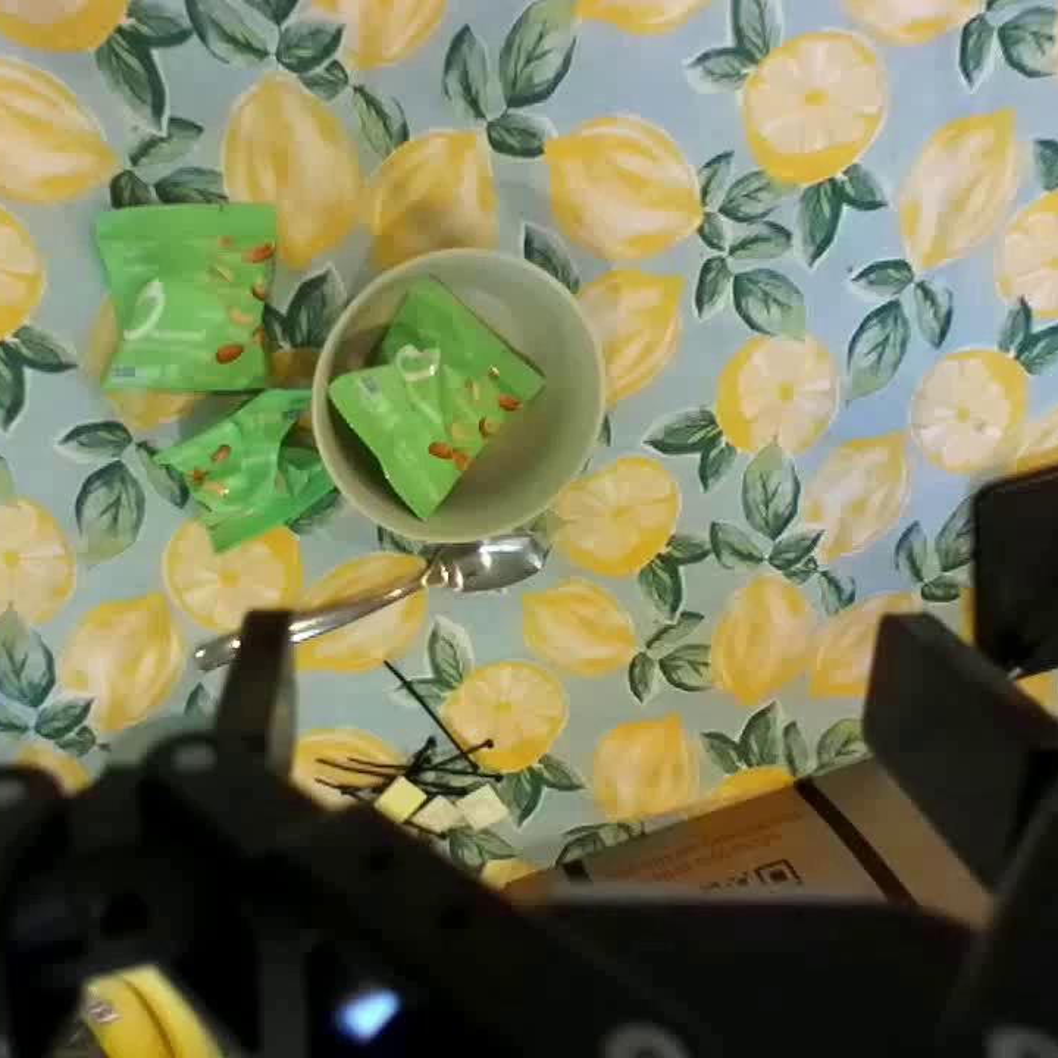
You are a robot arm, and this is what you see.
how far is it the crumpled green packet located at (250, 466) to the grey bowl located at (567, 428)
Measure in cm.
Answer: Straight line: 16.5cm.
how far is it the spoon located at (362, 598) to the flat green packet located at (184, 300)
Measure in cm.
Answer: Straight line: 19.8cm.
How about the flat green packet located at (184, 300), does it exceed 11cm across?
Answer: no
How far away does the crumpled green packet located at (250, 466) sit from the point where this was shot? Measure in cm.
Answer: It's 54.9cm away.
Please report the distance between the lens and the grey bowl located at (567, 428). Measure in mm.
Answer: Estimated at 557mm.
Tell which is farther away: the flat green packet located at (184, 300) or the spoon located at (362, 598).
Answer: The farther one is the spoon.
